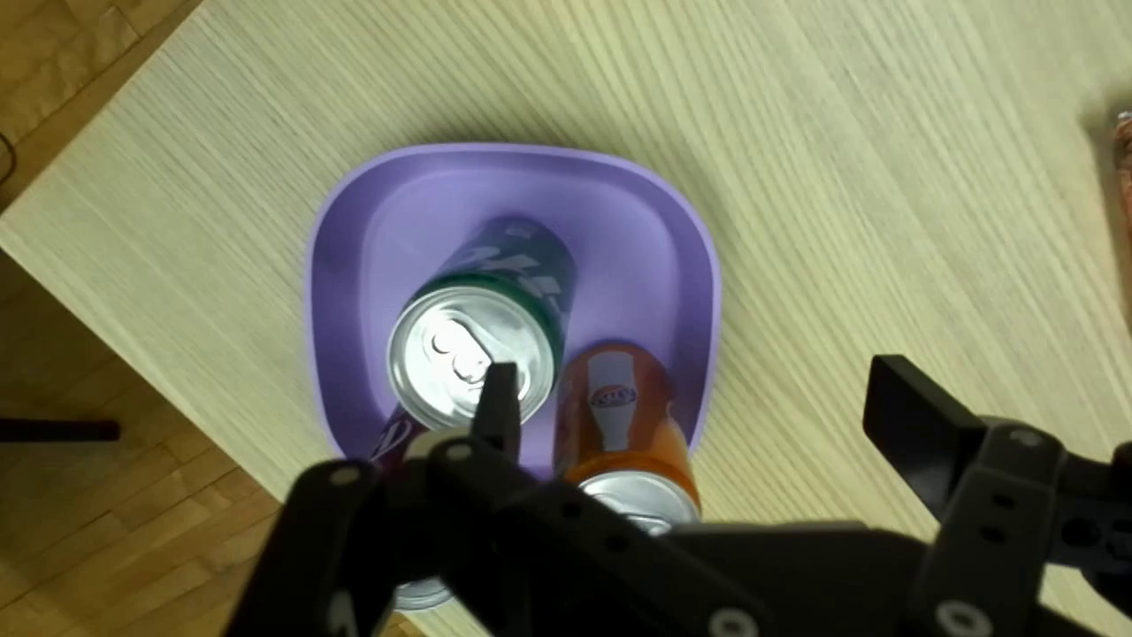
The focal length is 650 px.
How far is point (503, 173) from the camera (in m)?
0.289
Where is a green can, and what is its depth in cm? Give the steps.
Location: (485, 317)
Edge pixels: (403, 310), (563, 337)
Size in pixels = √((563 − 403)² + (337 − 310)²) = 162 px
Actual size ≈ 5.2 cm
Depth = focal length × actual size / size in pixels = 650 × 5.2 / 162 = 20.9 cm
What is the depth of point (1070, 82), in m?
0.271
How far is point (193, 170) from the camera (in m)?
0.298
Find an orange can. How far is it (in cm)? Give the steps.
Location: (619, 436)
Edge pixels: (553, 455), (679, 427)
Size in pixels = √((679 − 553)² + (455 − 427)²) = 129 px
Actual size ≈ 5.2 cm
Depth = focal length × actual size / size in pixels = 650 × 5.2 / 129 = 26.2 cm
